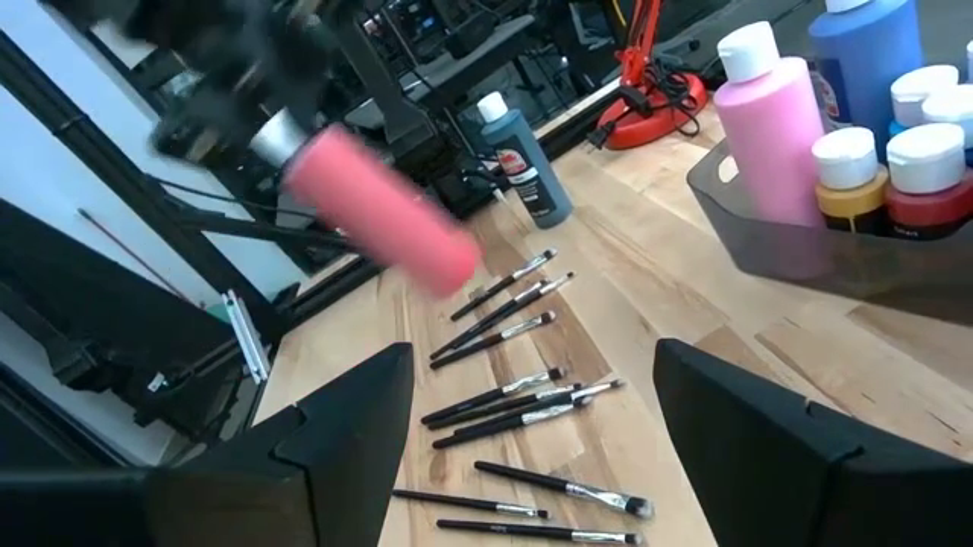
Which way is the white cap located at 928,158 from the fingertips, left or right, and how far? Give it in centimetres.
18.9cm to the right or so.
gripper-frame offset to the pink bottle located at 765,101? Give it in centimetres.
Move the gripper 13.7cm to the right, 5.1cm up and 19.1cm forward.
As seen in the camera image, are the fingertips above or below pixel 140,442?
The fingertips appear above pixel 140,442 in the camera image.
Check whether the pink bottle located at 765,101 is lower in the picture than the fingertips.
Nope.
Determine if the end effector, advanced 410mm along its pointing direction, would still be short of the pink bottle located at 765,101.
nope
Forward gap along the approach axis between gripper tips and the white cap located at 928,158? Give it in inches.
Something like 5.3in.
